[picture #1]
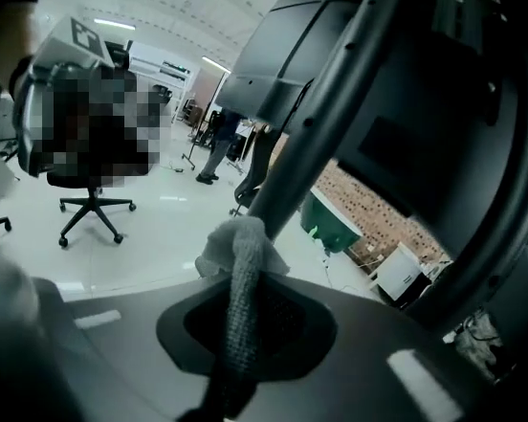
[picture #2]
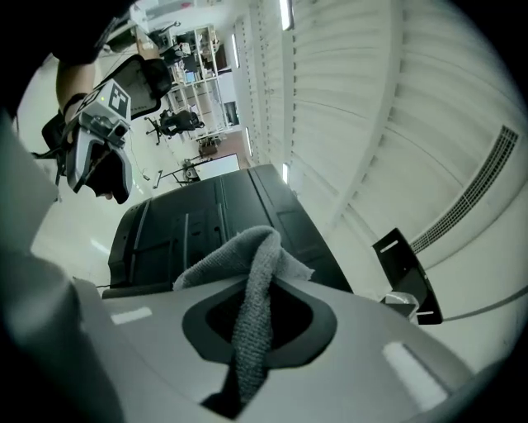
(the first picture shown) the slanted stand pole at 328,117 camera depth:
11.4 centimeters.
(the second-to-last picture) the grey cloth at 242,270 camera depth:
9.6 centimeters.
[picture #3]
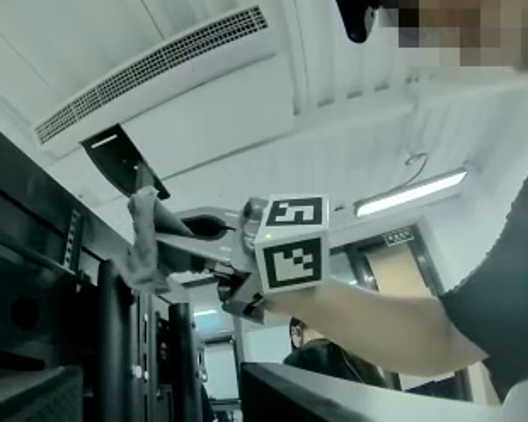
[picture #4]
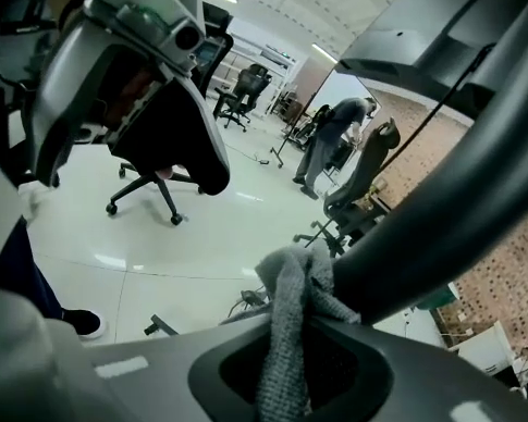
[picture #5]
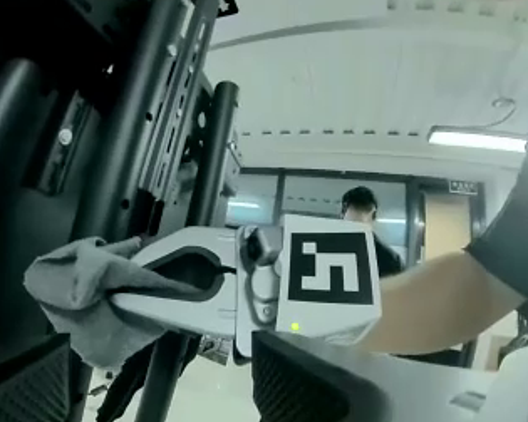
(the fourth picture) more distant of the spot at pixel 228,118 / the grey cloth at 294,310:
The spot at pixel 228,118.
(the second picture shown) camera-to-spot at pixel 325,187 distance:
194.7 centimeters.
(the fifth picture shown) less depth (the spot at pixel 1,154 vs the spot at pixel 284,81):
The spot at pixel 1,154.
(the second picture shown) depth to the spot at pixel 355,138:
108.0 centimeters.
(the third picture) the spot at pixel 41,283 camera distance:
17.5 centimeters.
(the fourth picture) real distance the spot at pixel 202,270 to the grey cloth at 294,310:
88.3 centimeters.
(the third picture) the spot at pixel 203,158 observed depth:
166.8 centimeters.
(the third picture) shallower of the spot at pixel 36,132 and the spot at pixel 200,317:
The spot at pixel 36,132.
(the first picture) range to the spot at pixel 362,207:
241.9 centimeters.
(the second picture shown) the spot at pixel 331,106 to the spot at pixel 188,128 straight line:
271.1 centimeters.
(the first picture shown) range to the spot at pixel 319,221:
227.4 centimeters.
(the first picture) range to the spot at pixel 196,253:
108.9 centimeters.
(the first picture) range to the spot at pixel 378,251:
225.5 centimeters.
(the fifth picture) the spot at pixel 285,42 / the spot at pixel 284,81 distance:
69.6 centimeters.
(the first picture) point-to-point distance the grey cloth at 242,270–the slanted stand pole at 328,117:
14.9 centimeters.
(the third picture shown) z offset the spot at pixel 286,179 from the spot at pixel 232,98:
125.8 centimeters.
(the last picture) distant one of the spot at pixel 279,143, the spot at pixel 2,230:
The spot at pixel 279,143.
